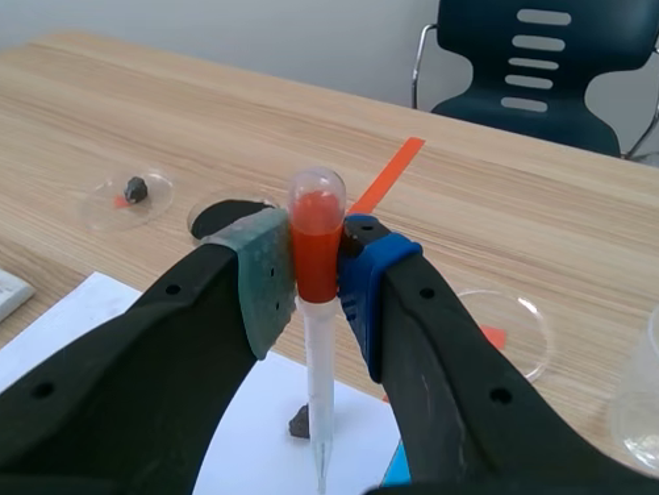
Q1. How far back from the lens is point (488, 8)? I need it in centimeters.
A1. 104.1 centimeters

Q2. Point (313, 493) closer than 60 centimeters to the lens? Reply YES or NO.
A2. YES

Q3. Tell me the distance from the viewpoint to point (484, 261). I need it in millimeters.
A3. 452 millimeters

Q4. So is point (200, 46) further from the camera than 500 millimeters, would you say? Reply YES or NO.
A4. YES

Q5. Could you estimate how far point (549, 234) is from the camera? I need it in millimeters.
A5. 472 millimeters

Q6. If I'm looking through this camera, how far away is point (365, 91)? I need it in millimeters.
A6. 1364 millimeters

